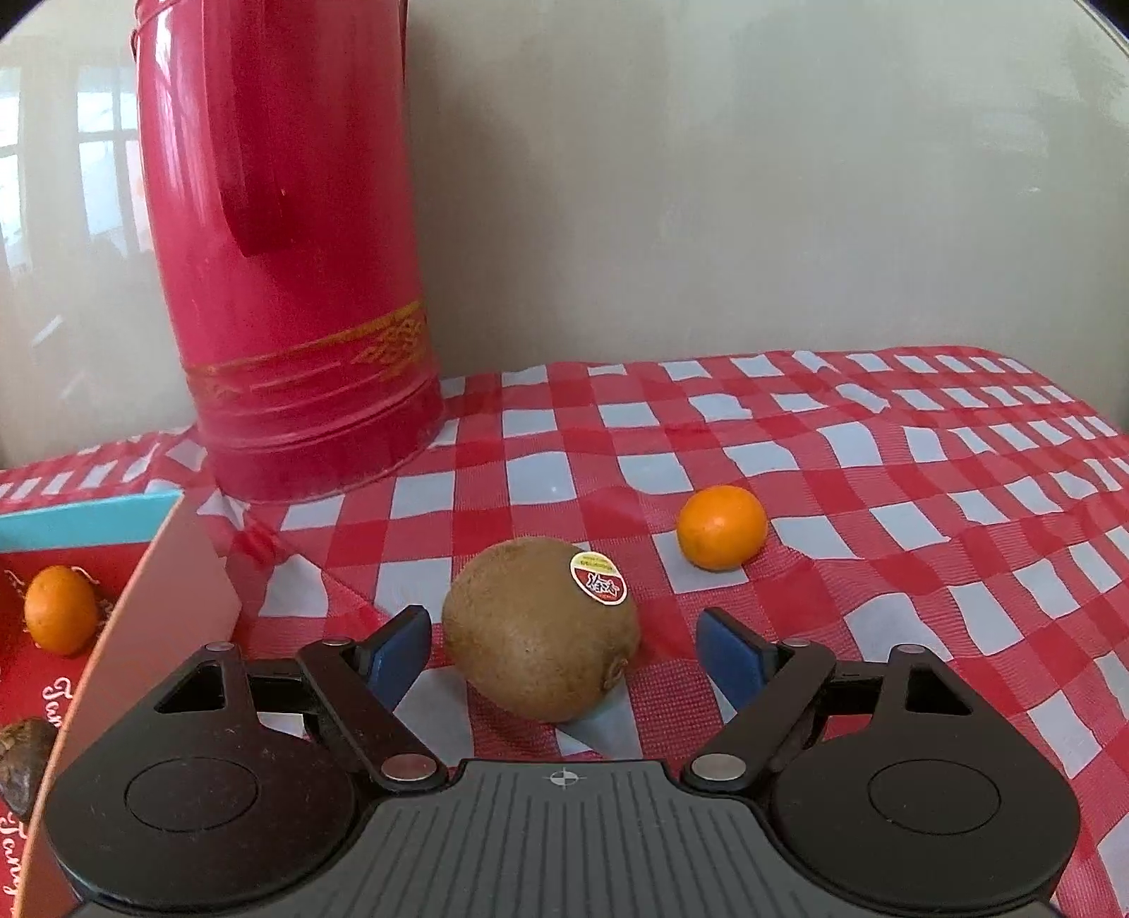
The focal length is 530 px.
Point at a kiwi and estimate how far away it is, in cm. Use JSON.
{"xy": [527, 635], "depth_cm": 13.7}
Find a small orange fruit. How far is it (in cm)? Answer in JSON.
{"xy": [723, 524], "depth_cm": 19.0}
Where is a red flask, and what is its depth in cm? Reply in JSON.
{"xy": [272, 106], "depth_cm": 14.2}
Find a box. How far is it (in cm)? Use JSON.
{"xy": [182, 594], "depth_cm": 14.3}
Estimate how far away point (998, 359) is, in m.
0.407
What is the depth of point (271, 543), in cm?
22.0
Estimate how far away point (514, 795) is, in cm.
5.8
